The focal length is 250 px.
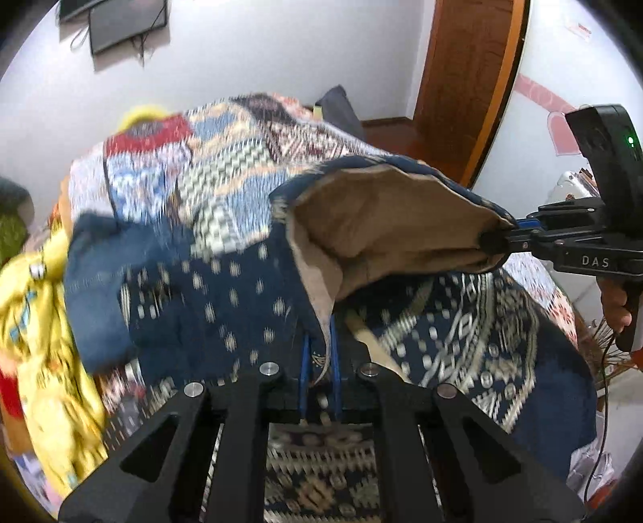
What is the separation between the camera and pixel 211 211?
33.2cm

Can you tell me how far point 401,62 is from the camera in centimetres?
144.5

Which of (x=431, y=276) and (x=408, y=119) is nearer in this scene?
(x=431, y=276)

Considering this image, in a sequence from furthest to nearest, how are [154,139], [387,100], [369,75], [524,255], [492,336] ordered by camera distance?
1. [387,100]
2. [369,75]
3. [154,139]
4. [524,255]
5. [492,336]

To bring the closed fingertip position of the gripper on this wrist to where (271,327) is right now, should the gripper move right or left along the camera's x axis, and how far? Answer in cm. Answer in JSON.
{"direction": "left", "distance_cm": 4.7}

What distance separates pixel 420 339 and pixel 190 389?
202mm

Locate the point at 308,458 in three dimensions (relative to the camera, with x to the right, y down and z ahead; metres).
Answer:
(-0.010, 0.154, 0.146)

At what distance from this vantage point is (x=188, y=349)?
0.204 m

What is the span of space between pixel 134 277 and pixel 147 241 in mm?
167

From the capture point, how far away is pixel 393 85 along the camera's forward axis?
5.272 ft

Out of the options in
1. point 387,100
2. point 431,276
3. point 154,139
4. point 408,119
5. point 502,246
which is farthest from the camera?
point 408,119

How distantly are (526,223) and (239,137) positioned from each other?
1.695ft

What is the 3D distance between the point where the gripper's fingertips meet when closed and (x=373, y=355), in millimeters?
100

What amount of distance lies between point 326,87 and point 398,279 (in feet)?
5.290

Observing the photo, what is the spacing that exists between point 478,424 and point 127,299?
341 millimetres

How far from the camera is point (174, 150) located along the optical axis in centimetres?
46.3

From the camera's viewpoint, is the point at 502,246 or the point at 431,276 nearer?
the point at 502,246

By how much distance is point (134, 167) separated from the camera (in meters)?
0.387

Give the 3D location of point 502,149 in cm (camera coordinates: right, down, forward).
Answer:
(90.3, -55.1, 90.6)

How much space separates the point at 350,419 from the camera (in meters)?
0.067

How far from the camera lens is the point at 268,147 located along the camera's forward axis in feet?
1.573

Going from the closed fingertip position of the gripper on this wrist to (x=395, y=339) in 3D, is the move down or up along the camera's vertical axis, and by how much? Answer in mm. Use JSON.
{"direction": "down", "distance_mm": 39}

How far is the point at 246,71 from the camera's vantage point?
1.024 meters

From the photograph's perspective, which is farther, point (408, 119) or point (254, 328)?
point (408, 119)

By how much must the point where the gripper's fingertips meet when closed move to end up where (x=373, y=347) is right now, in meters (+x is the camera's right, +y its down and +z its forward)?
(0.047, 0.045, 0.079)

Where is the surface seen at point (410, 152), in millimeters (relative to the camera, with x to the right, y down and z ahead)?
(662, -801, 1640)

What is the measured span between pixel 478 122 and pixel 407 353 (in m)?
1.932
